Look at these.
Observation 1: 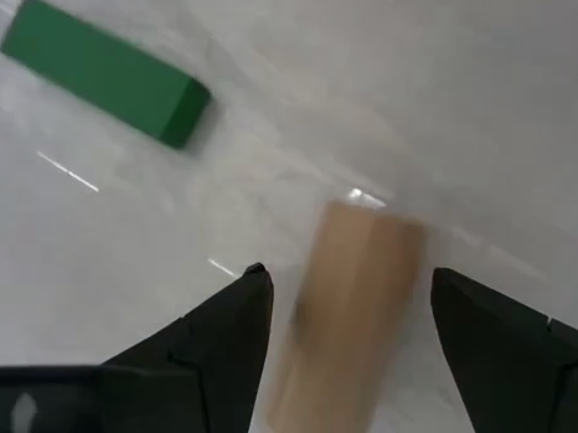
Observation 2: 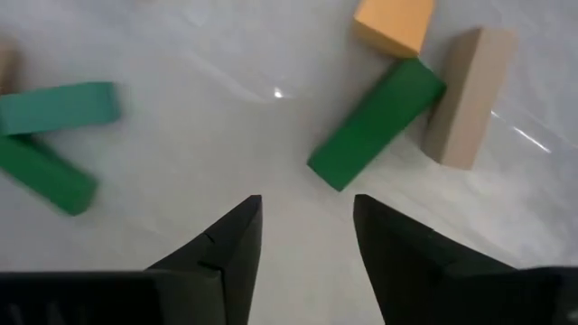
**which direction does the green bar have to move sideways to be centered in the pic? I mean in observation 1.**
right

